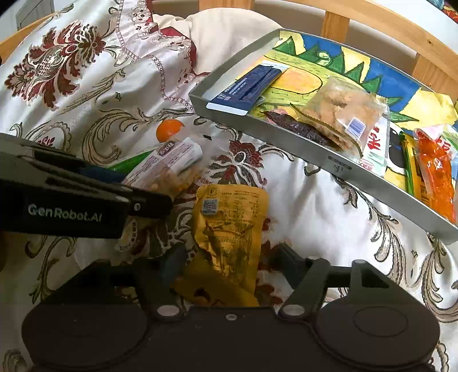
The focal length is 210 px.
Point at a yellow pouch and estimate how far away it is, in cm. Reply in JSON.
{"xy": [228, 213], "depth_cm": 16.3}
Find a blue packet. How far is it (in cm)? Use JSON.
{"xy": [239, 97], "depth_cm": 21.4}
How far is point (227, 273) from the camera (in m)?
0.13
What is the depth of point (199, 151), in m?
0.18
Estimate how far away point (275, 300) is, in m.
0.13
